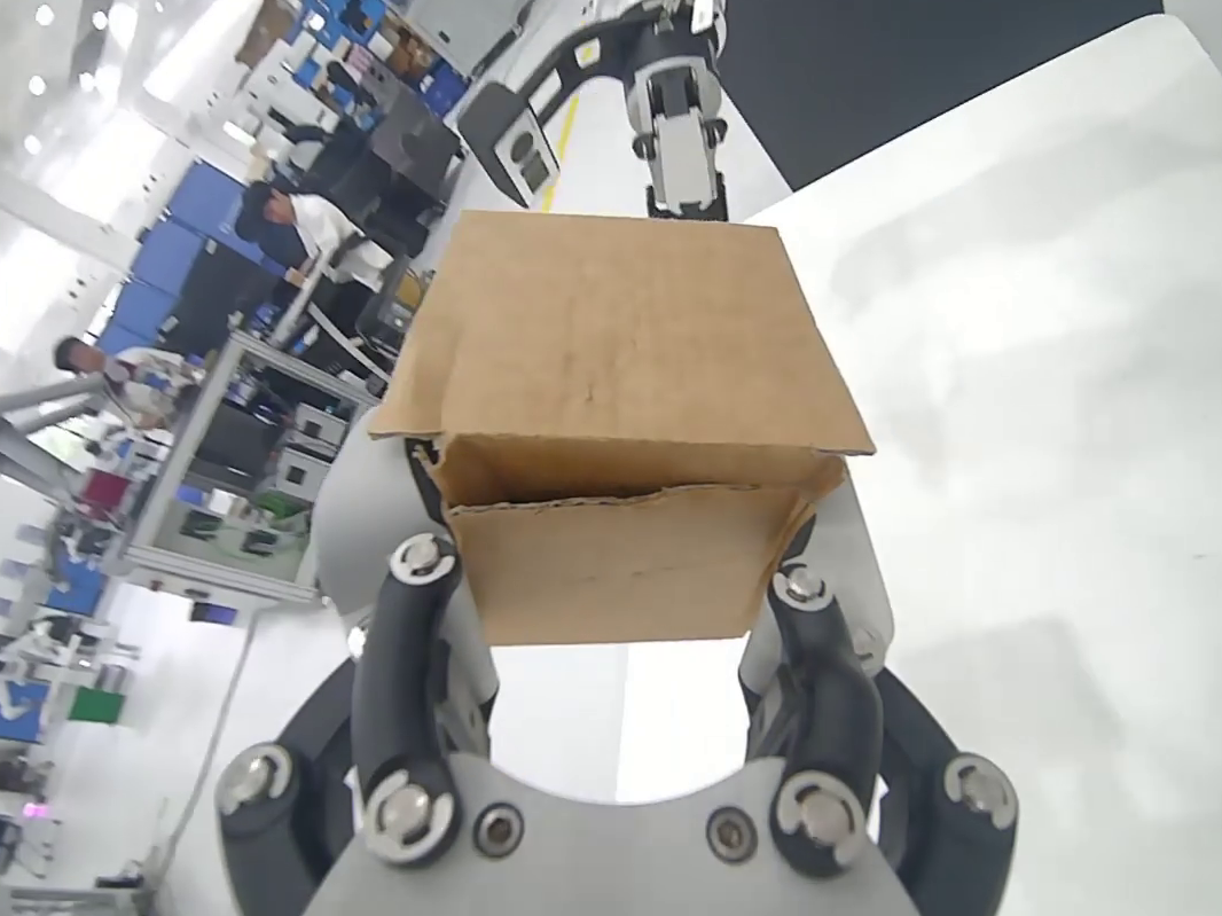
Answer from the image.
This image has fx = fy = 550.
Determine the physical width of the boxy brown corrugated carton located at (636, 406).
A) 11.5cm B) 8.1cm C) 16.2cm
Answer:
B
